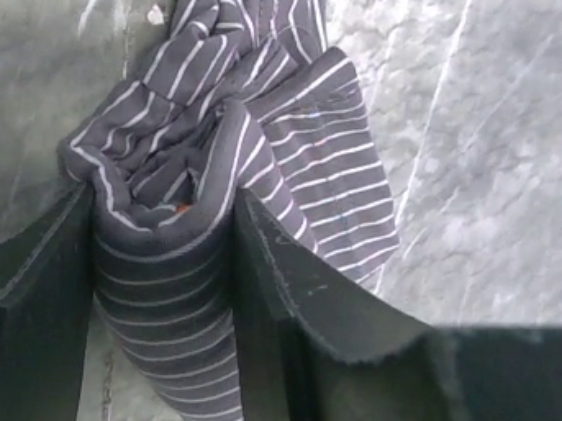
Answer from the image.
How much do the fingers need to go left or right to get in line with the roll @ (x=208, y=171), in cm? No need to be exact.
1cm to the right.
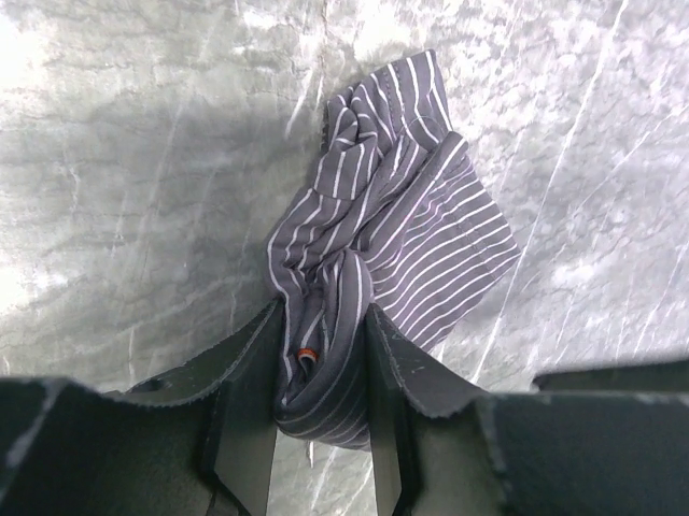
How much do the fingers need to go left or right to get in line with the underwear, in cm? No need to be exact.
2cm to the right.
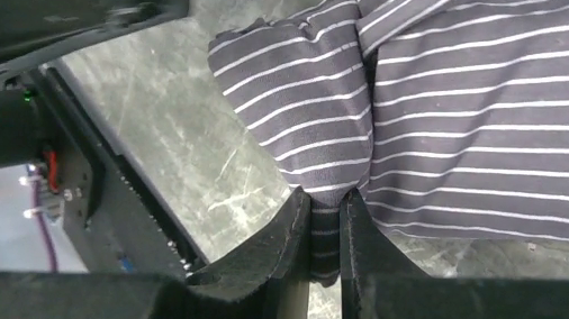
How much do the fingers need to go left or right to get in line with the underwear @ (x=516, y=100), in cm? No need to be exact.
5cm to the right.
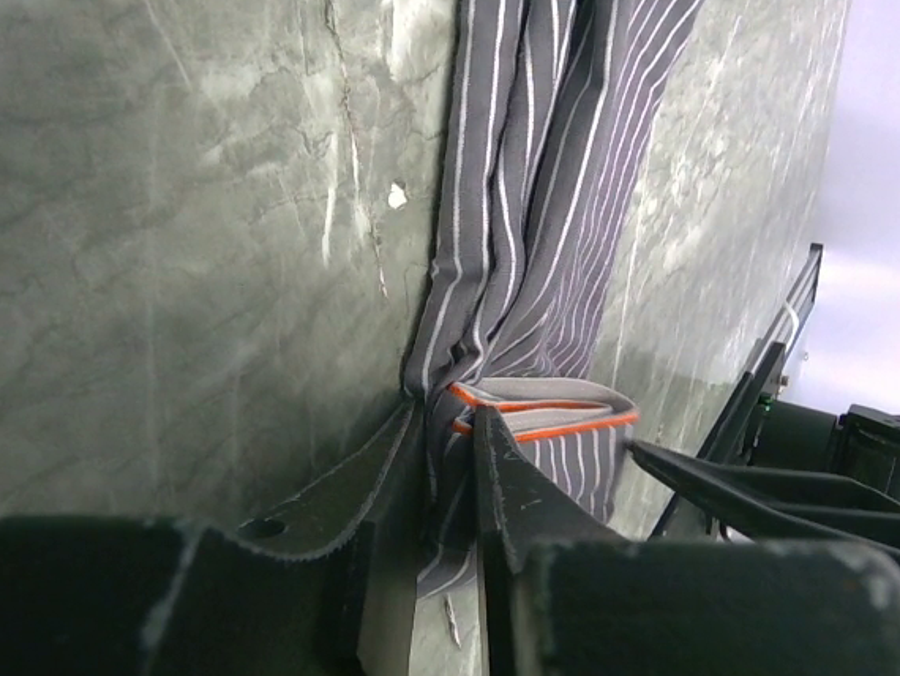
How much do the fingers need to go left or right to get in line with the underwear @ (x=525, y=166), in cm? No need to be exact.
2cm to the right.
